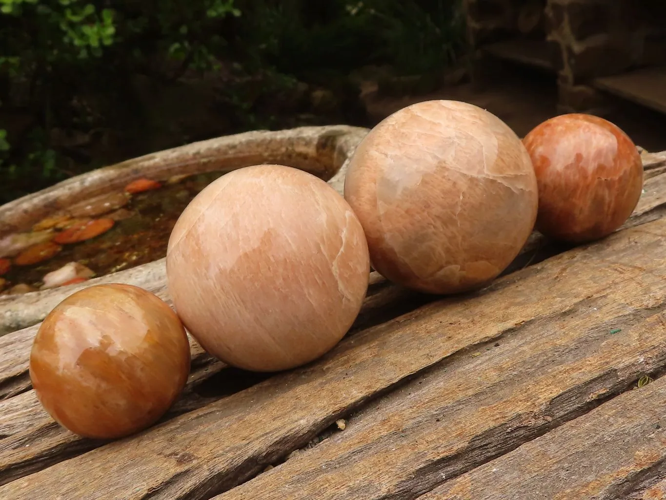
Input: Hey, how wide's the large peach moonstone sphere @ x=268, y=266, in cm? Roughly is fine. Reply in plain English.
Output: 8 centimeters
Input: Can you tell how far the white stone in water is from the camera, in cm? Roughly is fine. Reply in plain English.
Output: Depth: 53 centimeters.
